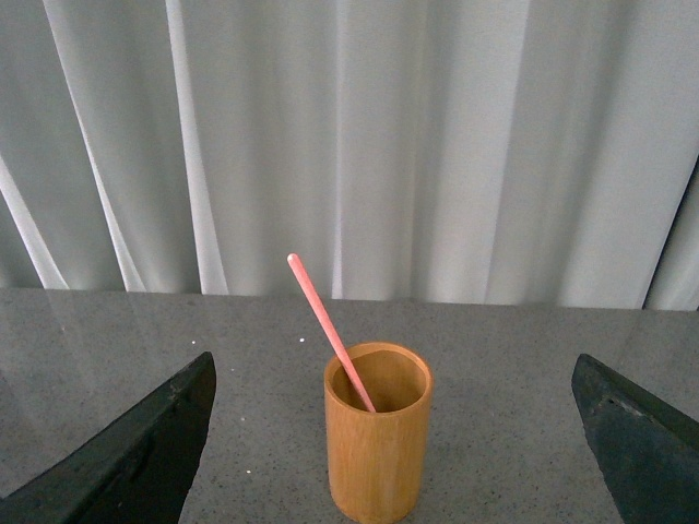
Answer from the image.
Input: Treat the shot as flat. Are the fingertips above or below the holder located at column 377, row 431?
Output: above
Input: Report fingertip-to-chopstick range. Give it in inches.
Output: 9.3
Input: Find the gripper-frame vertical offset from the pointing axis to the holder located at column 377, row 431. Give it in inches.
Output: down by 7.0
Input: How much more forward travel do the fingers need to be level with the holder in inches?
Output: 5.0
